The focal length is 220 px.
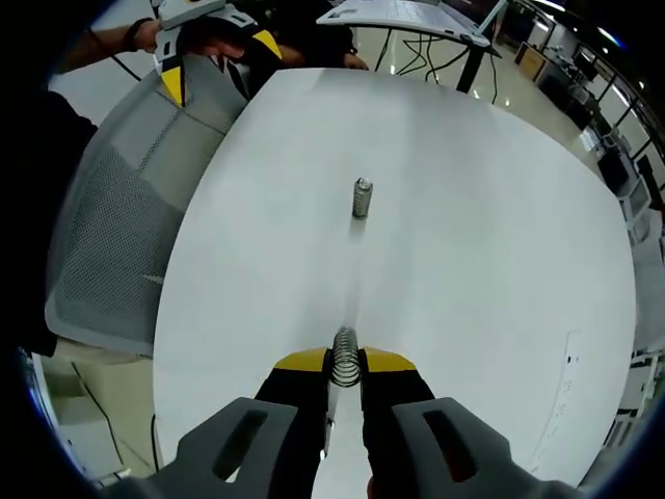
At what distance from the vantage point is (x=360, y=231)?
0.730 feet

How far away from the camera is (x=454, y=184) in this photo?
240 mm

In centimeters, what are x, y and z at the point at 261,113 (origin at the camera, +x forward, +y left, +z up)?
(28.5, 12.8, 22.6)

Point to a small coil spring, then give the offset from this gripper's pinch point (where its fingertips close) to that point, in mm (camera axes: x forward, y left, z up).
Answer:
(345, 365), offset (-20, 2, 3)

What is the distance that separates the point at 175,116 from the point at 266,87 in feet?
0.616

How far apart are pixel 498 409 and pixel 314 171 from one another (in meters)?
0.364

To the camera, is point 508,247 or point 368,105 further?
point 368,105

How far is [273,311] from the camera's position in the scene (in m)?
0.200

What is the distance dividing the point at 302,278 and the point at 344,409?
13.6 centimetres

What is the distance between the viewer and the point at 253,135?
269 millimetres

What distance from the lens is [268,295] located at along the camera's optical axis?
0.671 feet

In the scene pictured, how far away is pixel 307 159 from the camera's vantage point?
251 mm

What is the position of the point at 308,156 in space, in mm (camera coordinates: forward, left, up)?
(253, 41, 121)

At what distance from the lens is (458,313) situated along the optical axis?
0.196m

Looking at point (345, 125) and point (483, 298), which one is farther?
point (345, 125)

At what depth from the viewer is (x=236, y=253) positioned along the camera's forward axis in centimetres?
21.8

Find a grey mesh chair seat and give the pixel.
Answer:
[114,208]

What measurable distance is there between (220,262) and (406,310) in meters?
0.200
